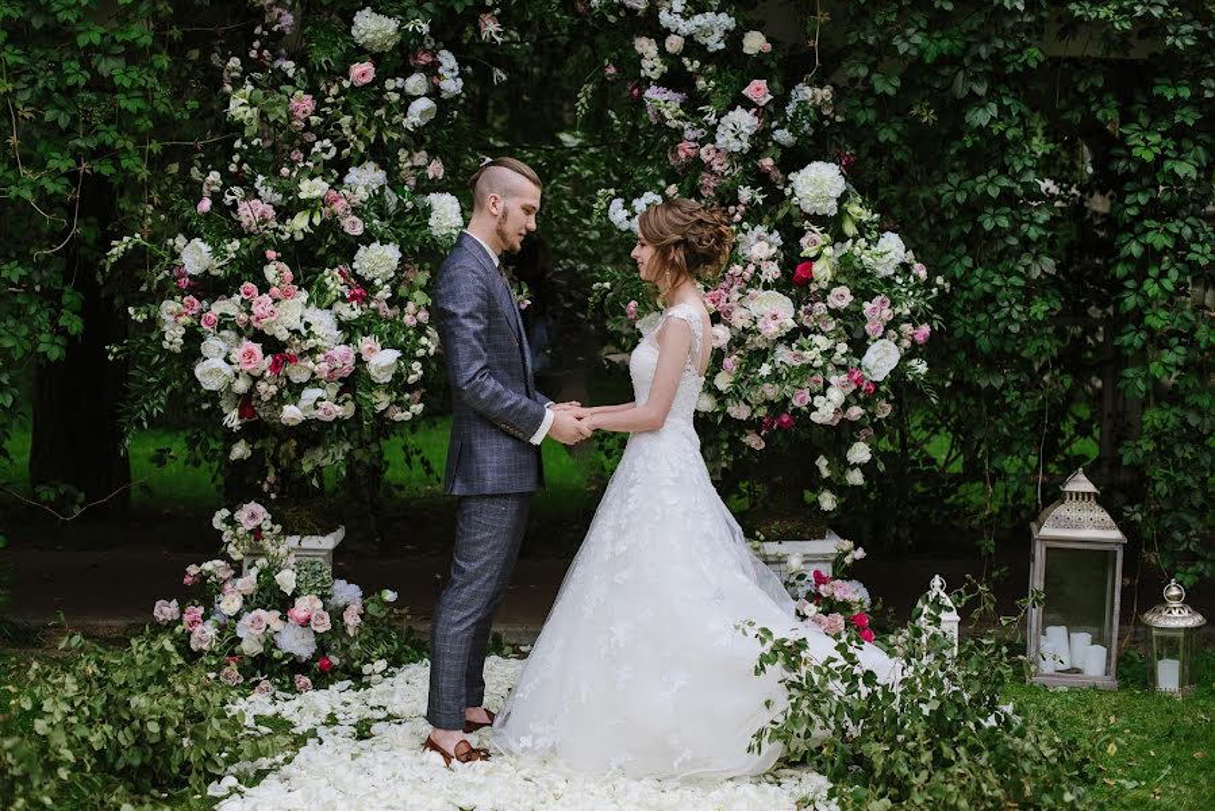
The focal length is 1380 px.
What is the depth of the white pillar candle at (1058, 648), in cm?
510.5
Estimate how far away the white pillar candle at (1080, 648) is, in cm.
510.9
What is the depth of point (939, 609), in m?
4.30
